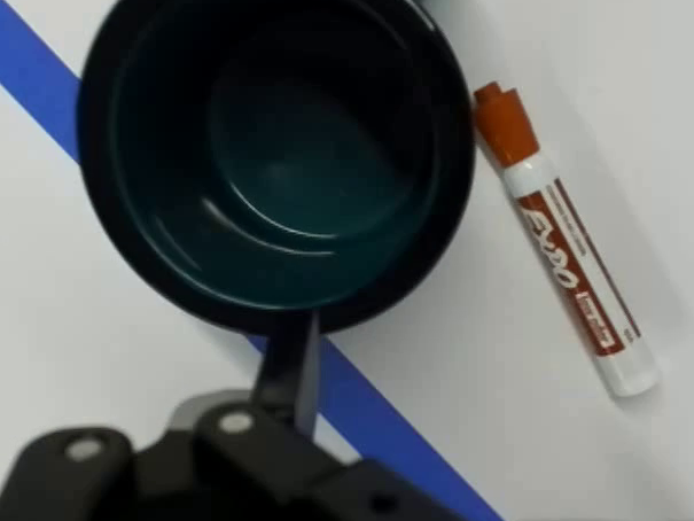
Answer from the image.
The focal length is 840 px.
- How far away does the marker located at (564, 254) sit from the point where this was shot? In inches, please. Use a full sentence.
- The range from the camera to the marker located at (564, 254) is 11.3 inches.
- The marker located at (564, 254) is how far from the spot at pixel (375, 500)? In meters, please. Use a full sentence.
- The straight-line distance between the spot at pixel (375, 500) and the marker located at (564, 254) is 0.210 meters.
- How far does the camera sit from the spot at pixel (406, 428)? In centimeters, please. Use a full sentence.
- The depth of the spot at pixel (406, 428) is 32.2 centimeters.
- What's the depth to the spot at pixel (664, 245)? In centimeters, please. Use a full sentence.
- The spot at pixel (664, 245) has a depth from the camera of 29.2 centimeters.
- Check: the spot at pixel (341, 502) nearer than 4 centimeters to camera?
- no
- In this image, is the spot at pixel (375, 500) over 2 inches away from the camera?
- yes
